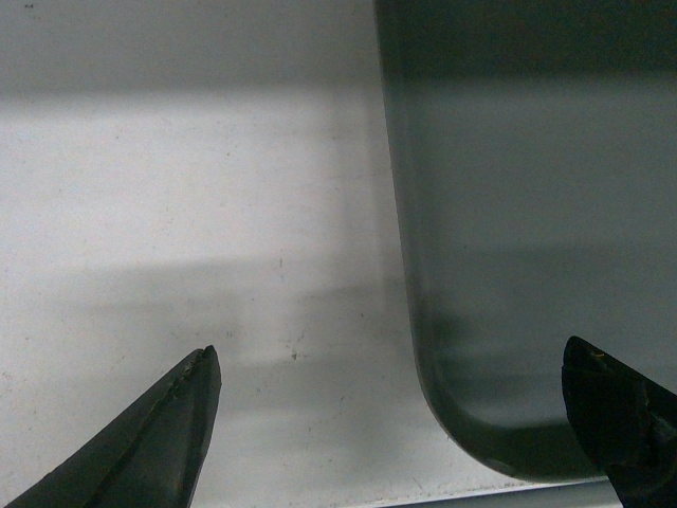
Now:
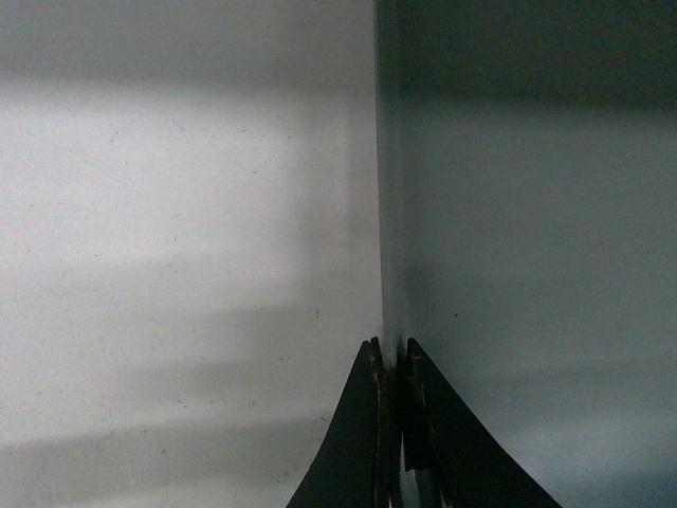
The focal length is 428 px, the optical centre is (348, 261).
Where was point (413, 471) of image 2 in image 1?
on the gripper
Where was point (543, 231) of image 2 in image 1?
[504, 209]
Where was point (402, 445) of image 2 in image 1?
on the gripper
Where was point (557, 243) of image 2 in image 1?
[517, 219]
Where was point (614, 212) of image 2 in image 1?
[567, 191]
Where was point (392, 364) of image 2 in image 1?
on the gripper
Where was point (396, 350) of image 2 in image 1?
on the gripper
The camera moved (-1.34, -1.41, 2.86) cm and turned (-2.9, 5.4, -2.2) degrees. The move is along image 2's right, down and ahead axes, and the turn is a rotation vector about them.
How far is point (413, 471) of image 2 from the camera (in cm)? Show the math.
In image 1: it moves with the camera, so can't triangulate
Depth ≈ 8.7 cm
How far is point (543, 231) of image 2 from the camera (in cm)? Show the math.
In image 1: (504, 209)
Lens distortion: small
With the camera's turn undone = (504, 209) rotated by (2.9, -5.4, 2.2) degrees = (463, 194)
Parallax in x = 463 - 543 = -80 px
Pixels from centre = 463 - 348 = 115 px
Depth = (focal length × move right - pixels from centre × move ahead) / parallax = (428 × (-1.34) - 115 × 2.86) / (-80) = (-573.52 - 328.9) / (-80) = -902.42 / (-80) = 11.3 cm
